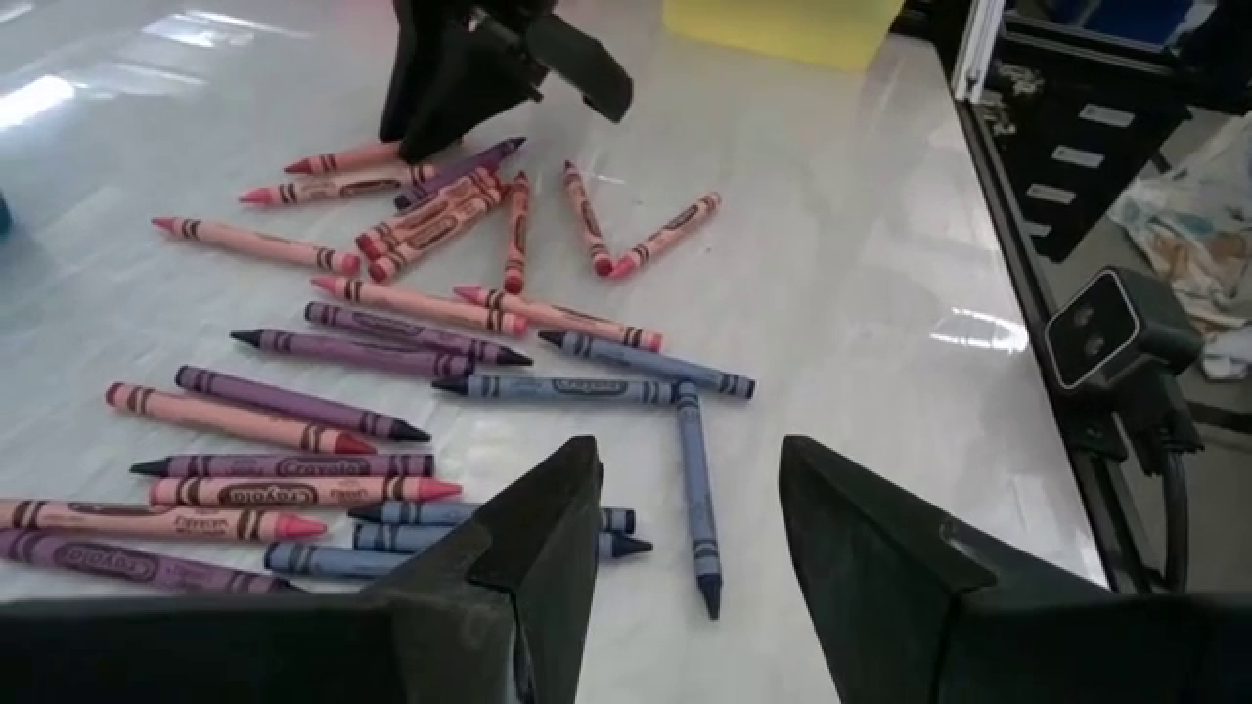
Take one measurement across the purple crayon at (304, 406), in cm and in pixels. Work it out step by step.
Real size ≈ 9.3 cm
Opposite edges: (176, 374), (429, 438)
Size in pixels = √((429 - 176)² + (438 - 374)²) = 261 px
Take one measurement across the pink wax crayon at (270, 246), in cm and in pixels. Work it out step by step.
Real size ≈ 9.6 cm
Opposite edges: (153, 219), (359, 268)
Size in pixels = √((359 - 153)² + (268 - 219)²) = 212 px
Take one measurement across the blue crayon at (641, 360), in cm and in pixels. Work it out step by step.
Real size ≈ 9.1 cm
Opposite edges: (538, 334), (754, 389)
Size in pixels = √((754 - 538)² + (389 - 334)²) = 223 px
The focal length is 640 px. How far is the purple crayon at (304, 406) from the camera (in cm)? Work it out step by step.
Depth = focal length × real size / size in pixels = 640 × 9.3 / 261 = 22.8 cm
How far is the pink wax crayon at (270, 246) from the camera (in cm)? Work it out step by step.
Depth = focal length × real size / size in pixels = 640 × 9.6 / 212 = 29.0 cm
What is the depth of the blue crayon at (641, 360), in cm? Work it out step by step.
Depth = focal length × real size / size in pixels = 640 × 9.1 / 223 = 26.1 cm
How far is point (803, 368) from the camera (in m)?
0.279
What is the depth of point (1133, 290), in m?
0.256
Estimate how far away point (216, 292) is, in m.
0.259
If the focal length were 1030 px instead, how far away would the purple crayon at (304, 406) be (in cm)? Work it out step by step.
Depth = focal length × real size / size in pixels = 1030 × 9.3 / 261 = 36.7 cm
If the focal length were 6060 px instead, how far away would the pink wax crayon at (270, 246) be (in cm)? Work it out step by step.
Depth = focal length × real size / size in pixels = 6060 × 9.6 / 212 = 274.4 cm
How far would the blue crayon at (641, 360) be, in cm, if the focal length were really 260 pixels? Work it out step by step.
Depth = focal length × real size / size in pixels = 260 × 9.1 / 223 = 10.6 cm
